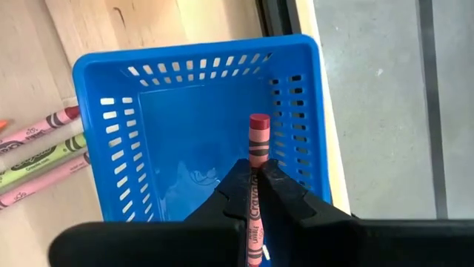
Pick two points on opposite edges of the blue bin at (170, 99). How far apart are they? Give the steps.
Real size ≈ 11.3 cm
Edge pixels: (86, 141), (323, 120)
Apparent size = √((323 - 86)² + (141 - 120)²) = 238 px
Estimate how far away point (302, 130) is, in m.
0.138
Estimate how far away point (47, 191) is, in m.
0.157
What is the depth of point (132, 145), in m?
0.143
